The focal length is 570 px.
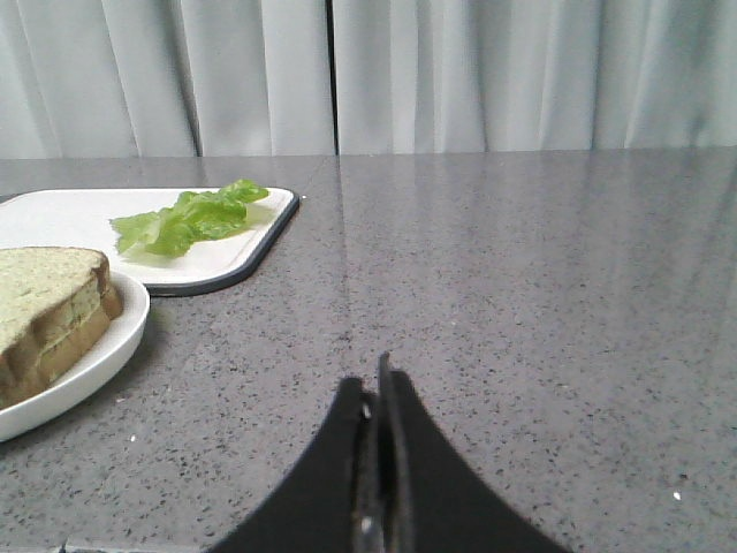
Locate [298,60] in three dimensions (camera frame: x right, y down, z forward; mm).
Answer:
(-85, -259, 729)

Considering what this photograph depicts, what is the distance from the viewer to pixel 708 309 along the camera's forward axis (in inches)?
13.53

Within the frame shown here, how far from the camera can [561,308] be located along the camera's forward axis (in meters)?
0.35

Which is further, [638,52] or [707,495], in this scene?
[638,52]

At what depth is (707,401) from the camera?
26.3 cm

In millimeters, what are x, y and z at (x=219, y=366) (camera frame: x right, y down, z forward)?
(-78, 56, 306)

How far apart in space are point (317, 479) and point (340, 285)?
0.32 meters

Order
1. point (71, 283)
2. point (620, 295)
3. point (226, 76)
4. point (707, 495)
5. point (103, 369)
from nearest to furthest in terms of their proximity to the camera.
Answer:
point (707, 495), point (103, 369), point (71, 283), point (620, 295), point (226, 76)

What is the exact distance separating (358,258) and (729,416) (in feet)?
0.84

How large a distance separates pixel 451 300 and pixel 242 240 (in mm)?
189

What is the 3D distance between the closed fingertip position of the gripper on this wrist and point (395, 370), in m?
0.18

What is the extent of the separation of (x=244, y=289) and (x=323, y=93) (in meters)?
0.43

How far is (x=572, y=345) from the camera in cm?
31.3

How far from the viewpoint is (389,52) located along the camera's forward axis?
2.362 ft

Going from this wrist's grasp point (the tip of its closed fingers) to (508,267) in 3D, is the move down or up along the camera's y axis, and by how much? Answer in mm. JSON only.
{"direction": "up", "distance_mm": 29}

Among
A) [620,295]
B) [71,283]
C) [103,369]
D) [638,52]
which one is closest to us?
[103,369]

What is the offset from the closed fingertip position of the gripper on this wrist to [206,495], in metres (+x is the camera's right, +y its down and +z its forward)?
(-0.065, 0.059, 0.106)

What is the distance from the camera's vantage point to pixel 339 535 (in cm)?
6.3

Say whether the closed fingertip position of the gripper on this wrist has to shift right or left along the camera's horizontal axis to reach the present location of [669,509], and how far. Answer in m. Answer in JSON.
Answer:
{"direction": "right", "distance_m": 0.108}

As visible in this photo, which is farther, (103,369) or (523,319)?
(523,319)

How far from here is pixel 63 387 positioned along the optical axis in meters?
0.26

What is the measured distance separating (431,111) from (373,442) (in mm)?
695

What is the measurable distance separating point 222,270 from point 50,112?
1.792 ft

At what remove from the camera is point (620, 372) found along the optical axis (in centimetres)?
28.7

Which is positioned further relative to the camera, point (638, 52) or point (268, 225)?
point (638, 52)

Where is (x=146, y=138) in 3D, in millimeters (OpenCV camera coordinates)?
(-302, -172, 789)

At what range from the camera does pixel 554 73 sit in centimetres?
69.8
